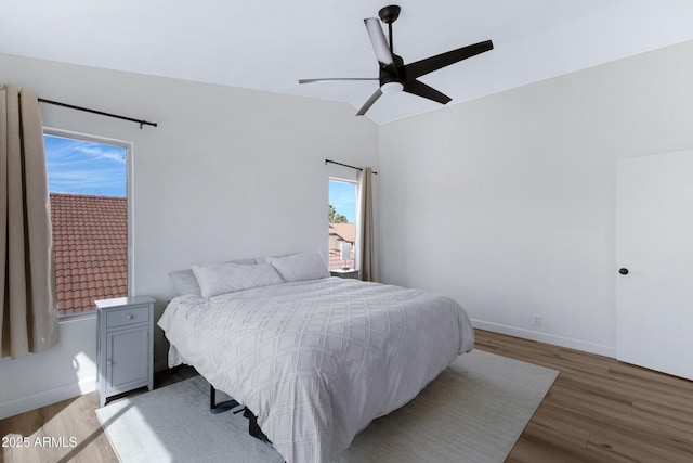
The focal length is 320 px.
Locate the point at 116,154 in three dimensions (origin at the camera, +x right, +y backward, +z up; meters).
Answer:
(-2.04, -2.84, 0.68)

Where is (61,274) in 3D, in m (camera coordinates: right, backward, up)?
(-2.27, -2.55, -0.34)

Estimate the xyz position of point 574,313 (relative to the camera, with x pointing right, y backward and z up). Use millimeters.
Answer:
(2507, -3529, -905)

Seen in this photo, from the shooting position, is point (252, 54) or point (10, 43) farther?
point (252, 54)

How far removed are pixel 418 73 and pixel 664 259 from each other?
2.85m

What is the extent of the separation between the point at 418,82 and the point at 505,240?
96.8 inches

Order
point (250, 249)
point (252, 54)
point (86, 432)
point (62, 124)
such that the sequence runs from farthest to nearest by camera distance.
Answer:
point (250, 249), point (252, 54), point (62, 124), point (86, 432)

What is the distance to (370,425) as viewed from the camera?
2.13 meters

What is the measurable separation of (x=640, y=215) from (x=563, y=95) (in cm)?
149

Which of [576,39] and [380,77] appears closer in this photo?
[380,77]

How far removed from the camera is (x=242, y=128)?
12.0 feet

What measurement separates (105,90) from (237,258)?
191 cm

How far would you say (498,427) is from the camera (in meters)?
2.14

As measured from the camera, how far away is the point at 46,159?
239cm

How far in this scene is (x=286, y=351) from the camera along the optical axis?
1700 mm

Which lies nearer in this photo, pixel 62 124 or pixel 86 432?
pixel 86 432

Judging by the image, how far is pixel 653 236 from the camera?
9.88 ft

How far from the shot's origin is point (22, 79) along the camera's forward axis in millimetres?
2328

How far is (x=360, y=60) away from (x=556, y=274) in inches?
125

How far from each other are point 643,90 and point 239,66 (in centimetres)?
395

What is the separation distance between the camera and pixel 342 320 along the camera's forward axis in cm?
206

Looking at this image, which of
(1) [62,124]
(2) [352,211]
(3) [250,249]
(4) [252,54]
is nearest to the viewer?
(1) [62,124]

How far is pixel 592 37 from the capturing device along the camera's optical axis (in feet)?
10.2
